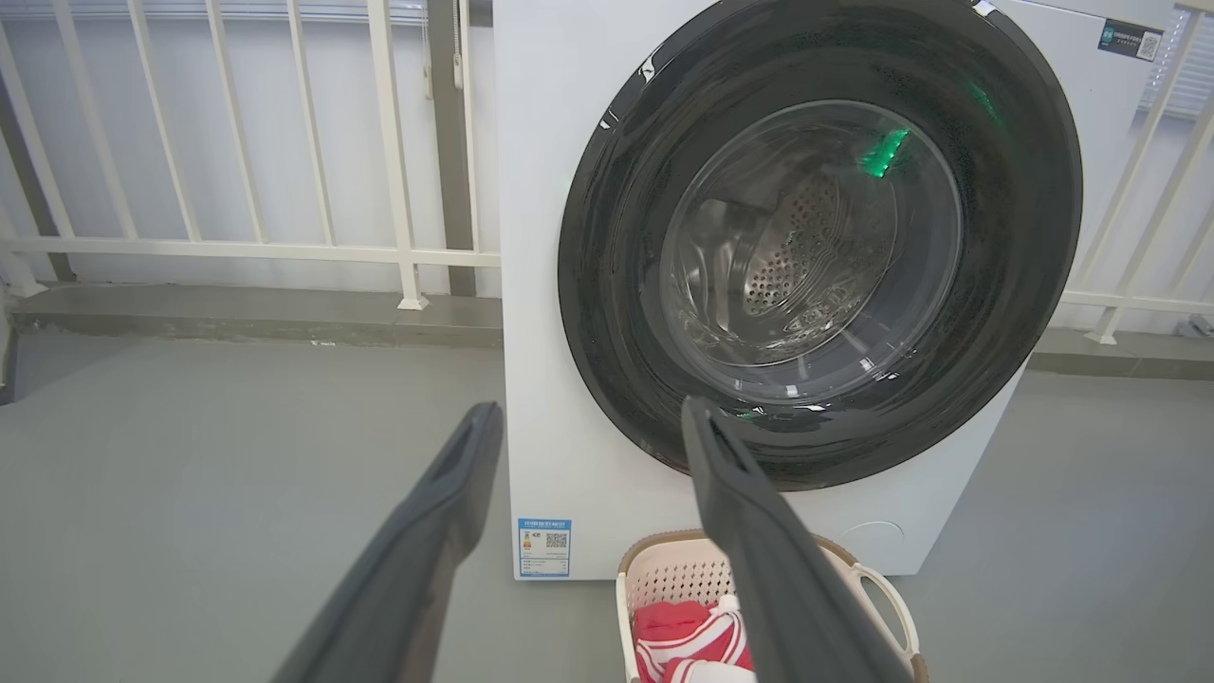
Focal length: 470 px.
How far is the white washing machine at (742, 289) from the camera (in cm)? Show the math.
Actual size: about 50.3 cm
Opposite edges: (504, 289), (1060, 289)
Size in pixels = 1060 - 504 = 556 px
Distance = focal length * actual size / size in pixels = 470 * 50.3 / 556 = 42.5 cm
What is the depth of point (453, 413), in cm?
93.6
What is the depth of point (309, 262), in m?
1.221
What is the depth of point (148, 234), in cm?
112.0
